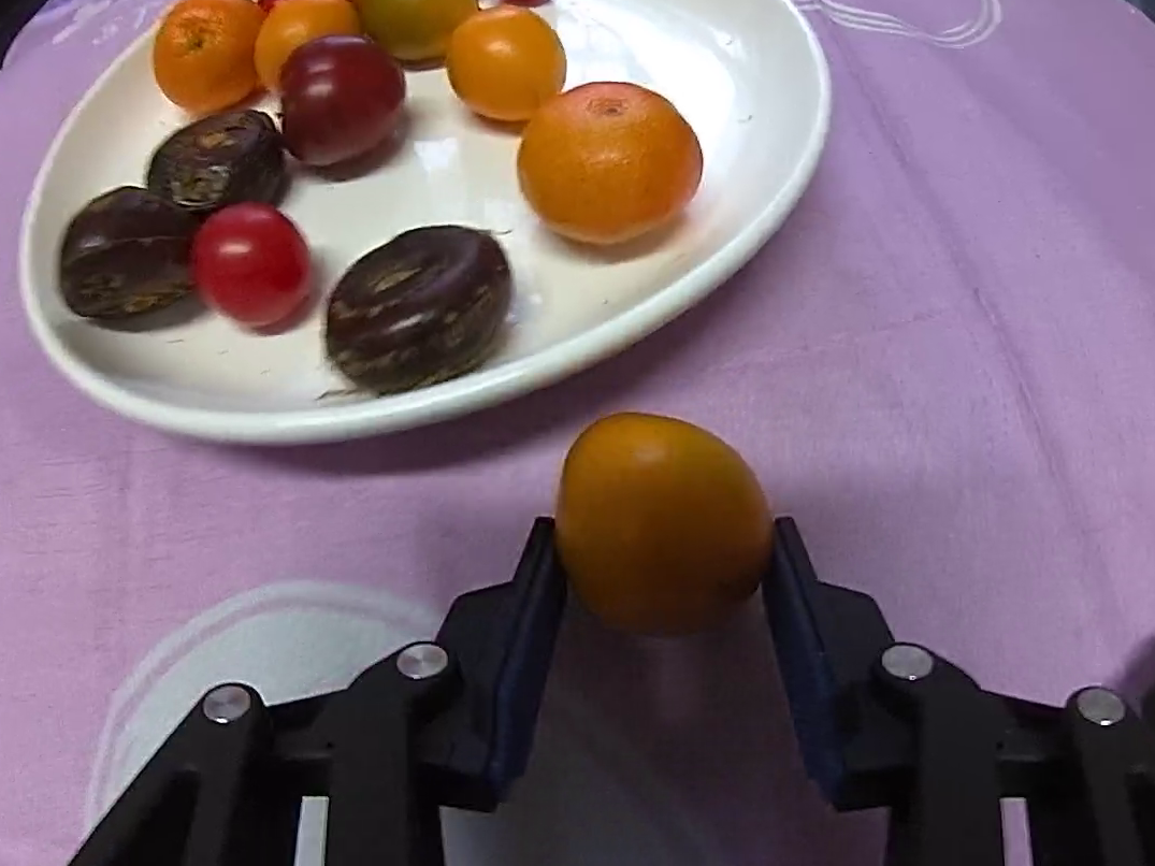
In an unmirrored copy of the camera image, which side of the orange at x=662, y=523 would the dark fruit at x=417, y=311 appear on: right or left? left
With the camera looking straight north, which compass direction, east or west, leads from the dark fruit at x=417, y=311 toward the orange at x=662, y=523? east
